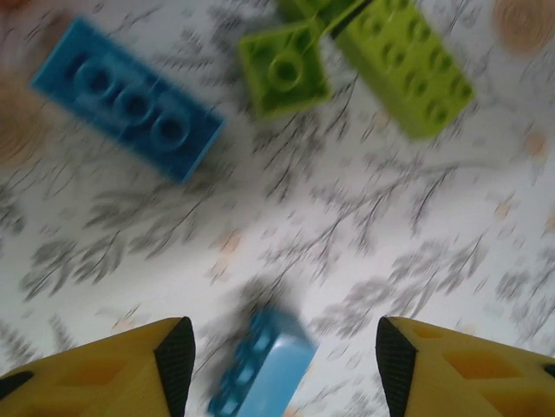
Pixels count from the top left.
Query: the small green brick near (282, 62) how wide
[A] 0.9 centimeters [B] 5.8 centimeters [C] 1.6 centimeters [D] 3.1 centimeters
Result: [D] 3.1 centimeters
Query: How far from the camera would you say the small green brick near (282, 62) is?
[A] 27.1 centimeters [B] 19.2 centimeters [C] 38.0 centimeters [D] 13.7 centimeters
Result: [D] 13.7 centimeters
